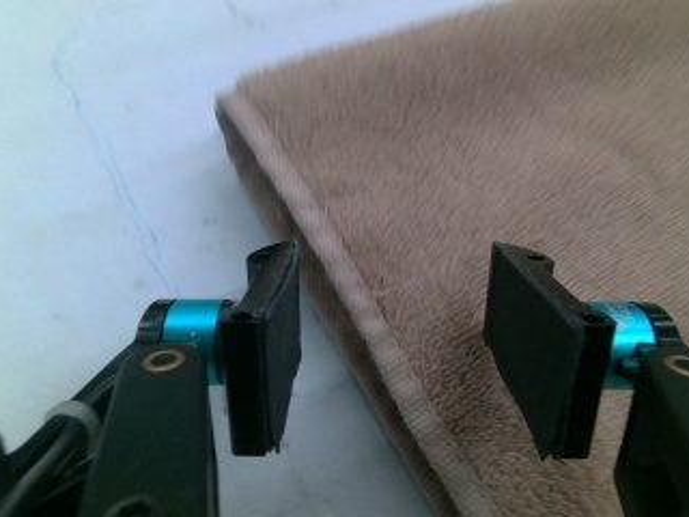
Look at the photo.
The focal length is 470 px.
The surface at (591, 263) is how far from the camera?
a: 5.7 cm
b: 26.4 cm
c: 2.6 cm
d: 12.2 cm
d
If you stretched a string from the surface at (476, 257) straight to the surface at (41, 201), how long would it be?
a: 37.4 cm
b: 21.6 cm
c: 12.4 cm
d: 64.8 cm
c
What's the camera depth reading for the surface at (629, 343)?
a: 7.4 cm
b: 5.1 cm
a
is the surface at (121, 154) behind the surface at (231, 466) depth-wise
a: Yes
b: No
a
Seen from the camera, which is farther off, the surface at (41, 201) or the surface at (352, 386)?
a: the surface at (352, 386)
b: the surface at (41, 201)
b
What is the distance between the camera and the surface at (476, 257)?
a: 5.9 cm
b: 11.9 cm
b
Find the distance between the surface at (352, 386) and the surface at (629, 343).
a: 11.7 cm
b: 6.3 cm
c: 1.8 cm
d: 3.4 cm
b
